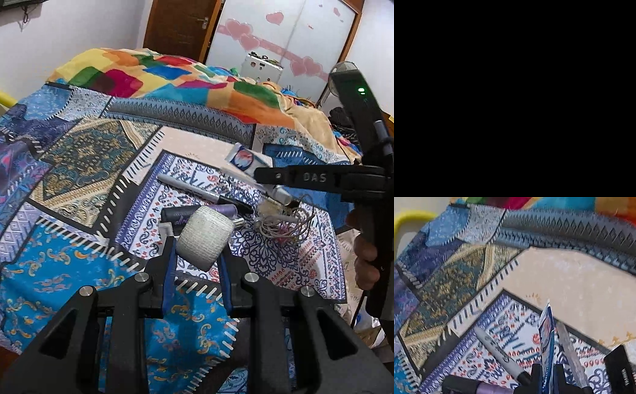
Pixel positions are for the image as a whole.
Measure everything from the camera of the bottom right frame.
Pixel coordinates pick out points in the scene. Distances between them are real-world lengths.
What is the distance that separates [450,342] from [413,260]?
0.348 metres

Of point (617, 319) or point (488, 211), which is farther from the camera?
point (488, 211)

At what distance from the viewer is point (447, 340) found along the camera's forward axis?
0.766 ft

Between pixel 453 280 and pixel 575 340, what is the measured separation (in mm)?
236

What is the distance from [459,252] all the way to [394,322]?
19.6 centimetres

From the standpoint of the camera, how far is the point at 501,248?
323 mm

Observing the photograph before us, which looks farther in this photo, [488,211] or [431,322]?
[488,211]

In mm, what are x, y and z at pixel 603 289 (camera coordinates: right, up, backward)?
(98, 9, -198)

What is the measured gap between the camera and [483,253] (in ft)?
1.112

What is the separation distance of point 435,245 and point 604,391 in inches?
21.96

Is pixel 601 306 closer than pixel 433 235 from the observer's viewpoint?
Yes

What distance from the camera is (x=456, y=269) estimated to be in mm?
345

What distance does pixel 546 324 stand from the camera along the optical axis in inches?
5.29

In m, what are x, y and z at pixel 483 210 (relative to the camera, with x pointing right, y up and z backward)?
(-0.101, 0.256, -0.532)

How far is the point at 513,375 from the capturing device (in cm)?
16.8

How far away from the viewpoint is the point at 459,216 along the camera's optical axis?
601 mm

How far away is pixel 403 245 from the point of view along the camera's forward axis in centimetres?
105.3
